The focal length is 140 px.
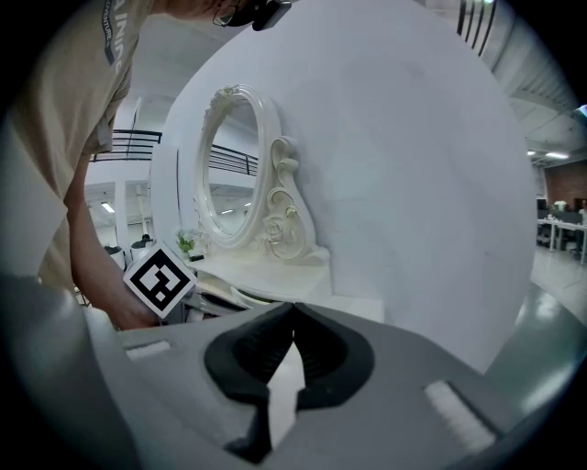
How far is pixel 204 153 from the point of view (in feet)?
1.99

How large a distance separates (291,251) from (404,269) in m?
0.27

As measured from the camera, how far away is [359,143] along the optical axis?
0.864 ft

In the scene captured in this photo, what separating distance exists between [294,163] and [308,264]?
26.0cm

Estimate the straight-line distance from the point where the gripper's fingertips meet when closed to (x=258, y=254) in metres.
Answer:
0.35

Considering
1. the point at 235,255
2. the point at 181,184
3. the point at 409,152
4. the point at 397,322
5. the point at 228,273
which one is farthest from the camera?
the point at 181,184

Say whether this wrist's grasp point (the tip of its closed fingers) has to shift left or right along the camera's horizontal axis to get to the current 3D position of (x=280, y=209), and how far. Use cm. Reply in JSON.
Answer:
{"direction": "left", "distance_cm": 2.9}

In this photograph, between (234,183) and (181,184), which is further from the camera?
(181,184)

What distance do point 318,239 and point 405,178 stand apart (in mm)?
243

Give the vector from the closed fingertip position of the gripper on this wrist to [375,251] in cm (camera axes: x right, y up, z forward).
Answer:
(18.8, 1.4, 17.3)

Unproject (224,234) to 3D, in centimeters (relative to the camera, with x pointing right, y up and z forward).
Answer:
(-29.5, -0.4, 55.1)

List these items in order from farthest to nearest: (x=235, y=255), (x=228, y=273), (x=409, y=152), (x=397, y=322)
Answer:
(x=235, y=255) → (x=228, y=273) → (x=397, y=322) → (x=409, y=152)

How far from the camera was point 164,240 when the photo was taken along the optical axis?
3.212 feet

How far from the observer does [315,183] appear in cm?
33.7

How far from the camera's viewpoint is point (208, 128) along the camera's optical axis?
0.55 meters

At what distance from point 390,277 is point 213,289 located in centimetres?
57.9

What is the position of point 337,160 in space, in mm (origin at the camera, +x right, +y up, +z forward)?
(105, 174, 297)

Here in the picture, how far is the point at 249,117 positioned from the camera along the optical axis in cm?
43.0

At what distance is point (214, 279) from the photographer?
56.8 centimetres

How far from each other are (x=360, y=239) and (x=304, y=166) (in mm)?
232

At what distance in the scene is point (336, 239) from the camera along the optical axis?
32.9 centimetres

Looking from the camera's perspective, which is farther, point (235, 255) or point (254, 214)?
point (235, 255)

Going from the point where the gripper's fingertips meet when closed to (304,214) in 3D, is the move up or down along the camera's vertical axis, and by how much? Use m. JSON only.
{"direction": "up", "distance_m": 0.099}

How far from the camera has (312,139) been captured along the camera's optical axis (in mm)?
322

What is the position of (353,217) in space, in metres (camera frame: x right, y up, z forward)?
(0.136, 0.038, 0.299)

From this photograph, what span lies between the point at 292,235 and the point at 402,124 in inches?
14.32

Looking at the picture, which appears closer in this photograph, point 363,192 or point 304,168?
point 363,192
